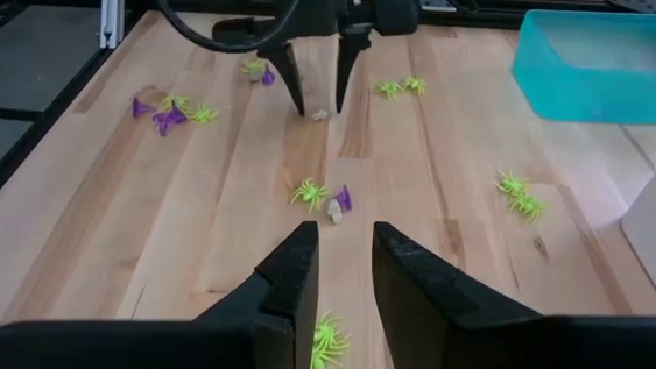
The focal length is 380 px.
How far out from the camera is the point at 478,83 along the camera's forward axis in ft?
1.468

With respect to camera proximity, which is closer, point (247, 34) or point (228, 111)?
point (247, 34)

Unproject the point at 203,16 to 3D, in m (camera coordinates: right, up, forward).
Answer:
(-0.177, 0.239, 0.528)

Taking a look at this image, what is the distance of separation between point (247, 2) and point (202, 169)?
1.023 feet

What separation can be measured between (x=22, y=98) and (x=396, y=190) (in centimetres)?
211.6

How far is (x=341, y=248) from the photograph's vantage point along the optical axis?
0.288 meters

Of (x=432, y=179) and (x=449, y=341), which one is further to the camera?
(x=432, y=179)

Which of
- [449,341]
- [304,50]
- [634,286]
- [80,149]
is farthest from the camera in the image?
[304,50]

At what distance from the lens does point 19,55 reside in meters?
2.000

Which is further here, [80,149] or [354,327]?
[80,149]

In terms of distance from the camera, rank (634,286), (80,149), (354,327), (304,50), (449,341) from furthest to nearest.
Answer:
(304,50) → (80,149) → (634,286) → (354,327) → (449,341)

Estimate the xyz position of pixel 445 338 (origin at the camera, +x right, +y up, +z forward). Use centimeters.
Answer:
(2.0, -2.6, 6.4)

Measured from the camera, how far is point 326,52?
47.7cm

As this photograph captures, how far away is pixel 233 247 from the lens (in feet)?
0.932

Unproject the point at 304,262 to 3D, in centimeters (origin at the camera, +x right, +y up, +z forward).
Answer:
(-0.5, -1.6, 7.9)

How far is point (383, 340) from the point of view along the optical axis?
24.5 cm

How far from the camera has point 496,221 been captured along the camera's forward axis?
0.313m

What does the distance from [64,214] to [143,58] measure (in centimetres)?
23.7

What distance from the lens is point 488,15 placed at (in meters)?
0.534

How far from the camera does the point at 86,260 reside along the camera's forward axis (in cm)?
27.0

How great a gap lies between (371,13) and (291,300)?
312mm

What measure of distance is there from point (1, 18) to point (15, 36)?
0.986ft

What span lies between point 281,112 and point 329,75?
0.089 m
